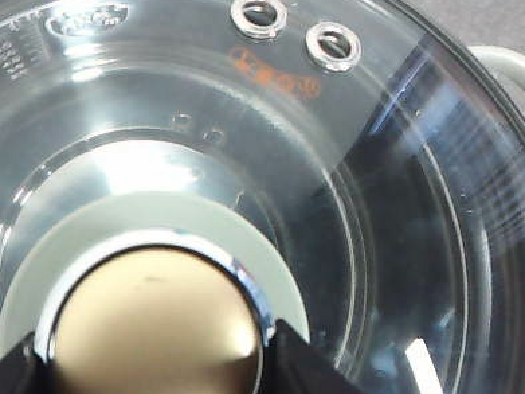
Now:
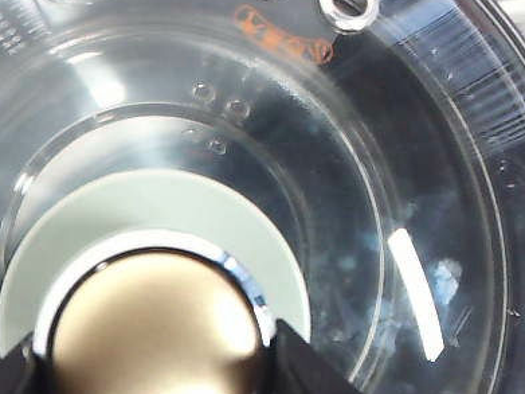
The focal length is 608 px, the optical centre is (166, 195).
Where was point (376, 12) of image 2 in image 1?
[359, 57]
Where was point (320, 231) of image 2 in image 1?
[294, 249]
